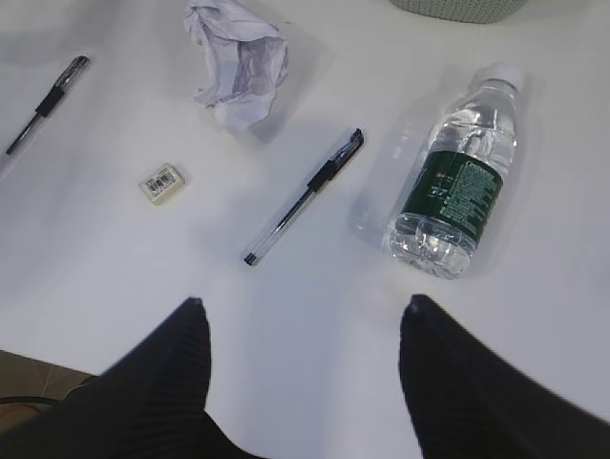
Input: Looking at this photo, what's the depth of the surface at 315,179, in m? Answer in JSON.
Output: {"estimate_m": 0.397}
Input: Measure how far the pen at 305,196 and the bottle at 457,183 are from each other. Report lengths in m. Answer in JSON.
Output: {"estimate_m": 0.126}
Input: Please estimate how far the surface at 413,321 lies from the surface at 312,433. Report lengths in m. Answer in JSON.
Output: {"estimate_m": 0.286}
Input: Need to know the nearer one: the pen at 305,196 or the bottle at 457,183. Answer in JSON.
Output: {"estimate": "bottle"}
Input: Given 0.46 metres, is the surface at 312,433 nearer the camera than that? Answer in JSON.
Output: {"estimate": true}
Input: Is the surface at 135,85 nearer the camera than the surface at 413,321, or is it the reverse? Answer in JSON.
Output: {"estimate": "surface at 413,321"}
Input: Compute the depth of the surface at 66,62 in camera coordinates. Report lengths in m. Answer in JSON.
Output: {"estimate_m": 0.453}
